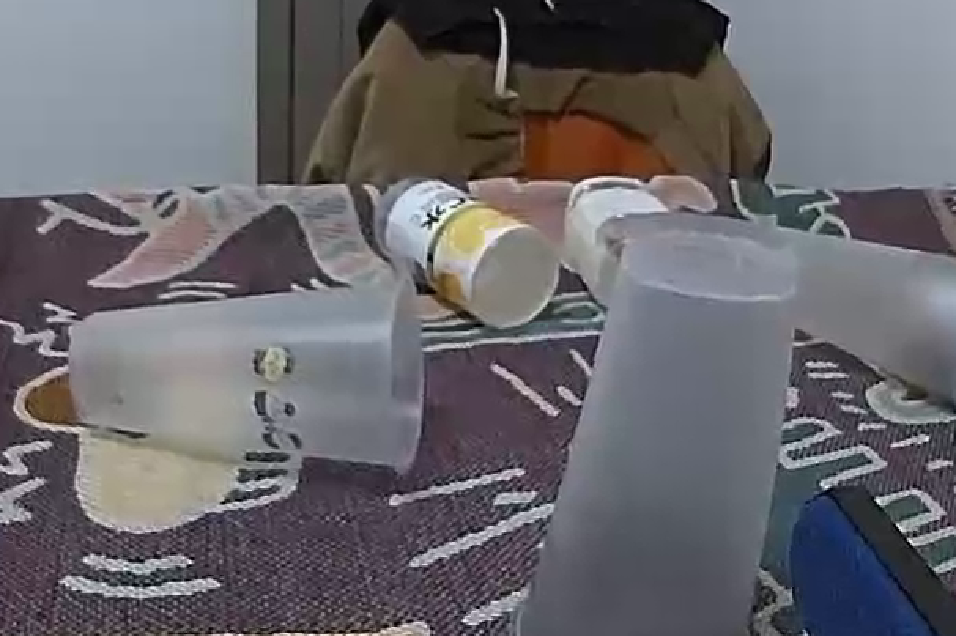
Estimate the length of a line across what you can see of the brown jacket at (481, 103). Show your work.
Real size ≈ 57.1 cm
Opposite edges: (331, 103), (757, 105)
Apparent size = sqrt((757 - 331)^2 + (105 - 103)^2) = 426 px
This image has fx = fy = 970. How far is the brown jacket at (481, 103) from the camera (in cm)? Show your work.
Distance = focal length * real size / apparent size = 970 * 57.1 / 426 = 130.0 cm
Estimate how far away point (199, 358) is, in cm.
40.2
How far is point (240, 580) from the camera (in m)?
0.339
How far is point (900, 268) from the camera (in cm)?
47.9
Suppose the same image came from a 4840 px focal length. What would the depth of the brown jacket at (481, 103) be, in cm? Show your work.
Distance = focal length * real size / apparent size = 4840 * 57.1 / 426 = 648.7 cm
